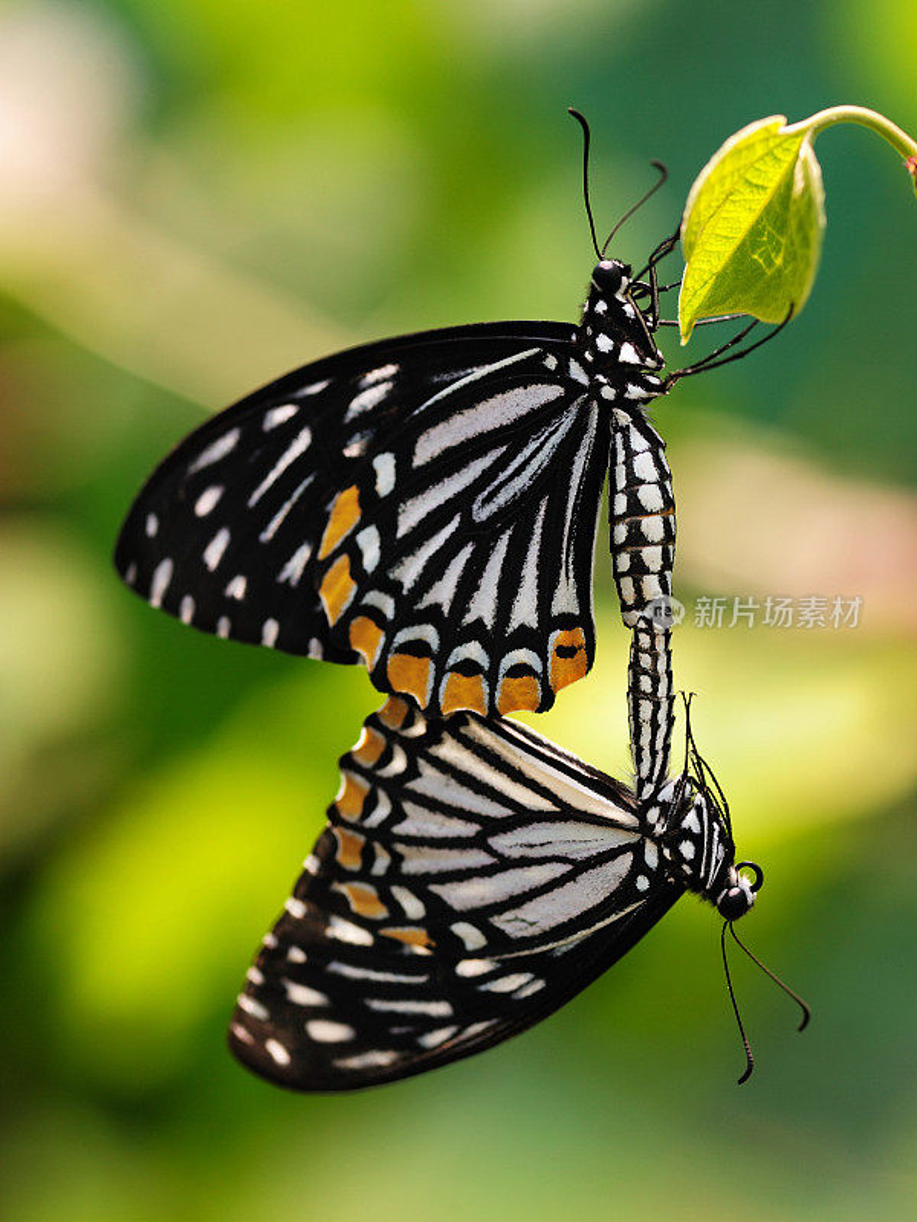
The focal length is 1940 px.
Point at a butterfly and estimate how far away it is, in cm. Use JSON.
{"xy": [431, 501], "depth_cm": 16.5}
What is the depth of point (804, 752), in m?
0.242
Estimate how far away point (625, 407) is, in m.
0.156
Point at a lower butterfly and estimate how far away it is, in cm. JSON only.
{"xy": [463, 900], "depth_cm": 18.4}
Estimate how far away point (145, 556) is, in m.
0.174
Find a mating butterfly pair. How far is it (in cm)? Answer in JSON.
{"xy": [465, 637], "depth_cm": 15.9}
